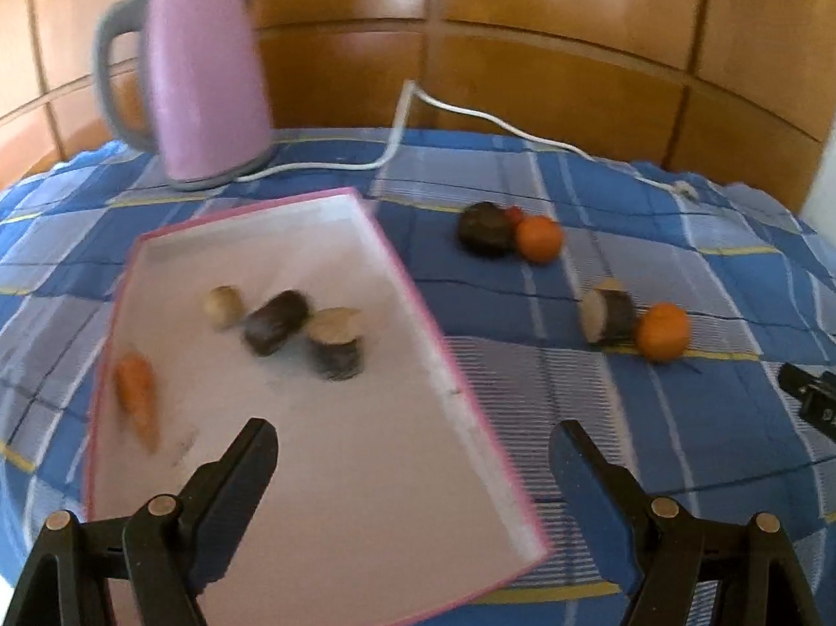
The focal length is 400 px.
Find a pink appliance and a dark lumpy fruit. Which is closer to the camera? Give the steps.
Pink appliance: pixel (203, 89), depth ~ 32.9 cm
Dark lumpy fruit: pixel (271, 324), depth ~ 20.5 cm
Depths: 20.5 < 32.9
Answer: dark lumpy fruit
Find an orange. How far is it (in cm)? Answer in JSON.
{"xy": [663, 330], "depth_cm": 22.7}
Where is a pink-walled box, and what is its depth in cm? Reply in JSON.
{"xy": [395, 512], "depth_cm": 16.6}
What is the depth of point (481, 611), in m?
0.135
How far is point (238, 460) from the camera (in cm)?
8.3
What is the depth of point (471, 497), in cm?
17.2
